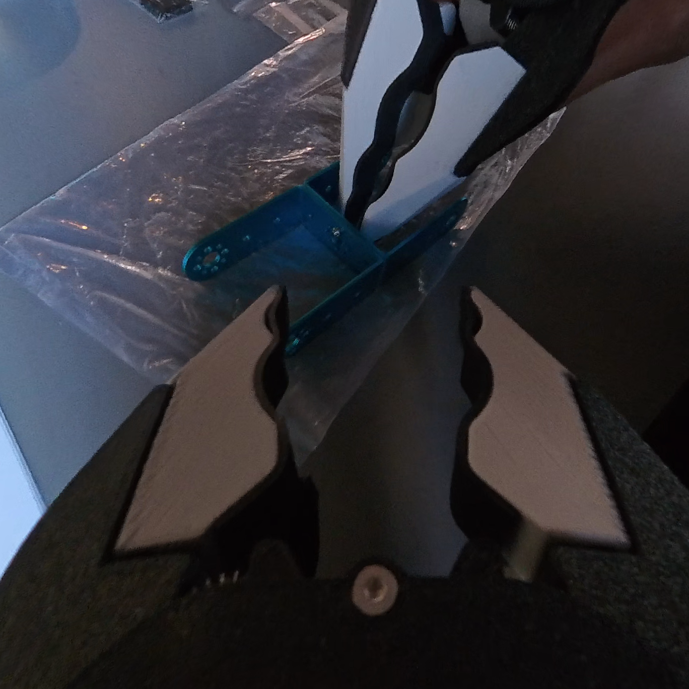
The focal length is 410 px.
[request] From where this photo was taken, how far away is the point at (x=168, y=245)?
[reply] ~20.0 cm.
[request] From where this photo was taken, how far away is the point at (x=166, y=518)?
[reply] ~6.8 cm.
[request] From where this photo was taken, how far away is the point at (x=507, y=56)?
[reply] ~12.5 cm.
[request] From where this photo was taken, how far away is the point at (x=14, y=166)?
[reply] ~21.2 cm.
[request] From where this photo was taken, how far away is the point at (x=514, y=247)?
[reply] ~21.3 cm.
[request] From where this photo was taken, how far away is the point at (x=93, y=218)?
[reply] ~20.3 cm.
[request] What's the range from the camera to the point at (x=475, y=424)?
[reply] ~7.9 cm.
[request] What's the straight distance from the point at (x=166, y=518) over to the point at (x=168, y=245)?
[reply] ~16.1 cm.
